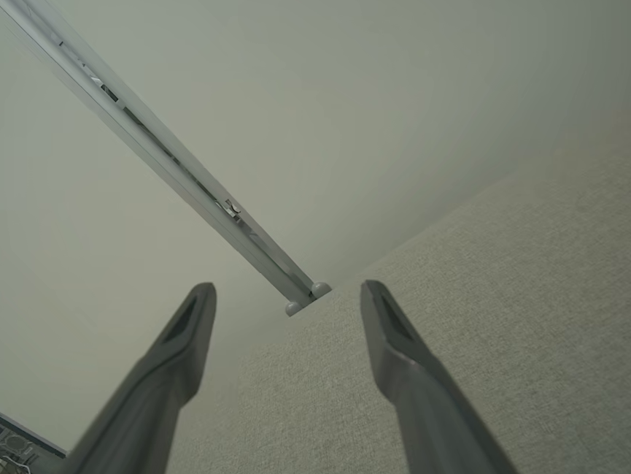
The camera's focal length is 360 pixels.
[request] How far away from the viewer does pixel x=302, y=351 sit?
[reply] approximately 15.4in
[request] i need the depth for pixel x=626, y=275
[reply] approximately 9.2in
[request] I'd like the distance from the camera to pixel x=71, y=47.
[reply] approximately 22.5in
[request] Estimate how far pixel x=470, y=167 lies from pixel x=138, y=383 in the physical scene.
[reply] approximately 27.1in
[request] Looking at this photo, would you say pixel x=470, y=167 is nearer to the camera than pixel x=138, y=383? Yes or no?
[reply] no
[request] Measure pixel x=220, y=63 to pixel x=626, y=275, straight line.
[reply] approximately 22.9in
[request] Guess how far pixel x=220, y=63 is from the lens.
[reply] approximately 23.1in
